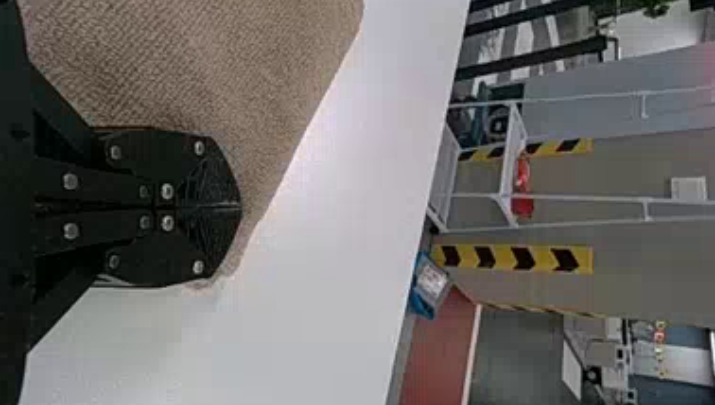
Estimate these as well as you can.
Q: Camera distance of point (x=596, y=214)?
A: 183.6 centimeters
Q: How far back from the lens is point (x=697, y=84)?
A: 190.4 centimeters
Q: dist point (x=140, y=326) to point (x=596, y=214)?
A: 203.6 centimeters
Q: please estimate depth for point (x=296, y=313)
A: 27.7 centimeters
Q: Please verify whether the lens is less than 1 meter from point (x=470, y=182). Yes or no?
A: no
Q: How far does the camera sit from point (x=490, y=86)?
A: 261.5 centimeters
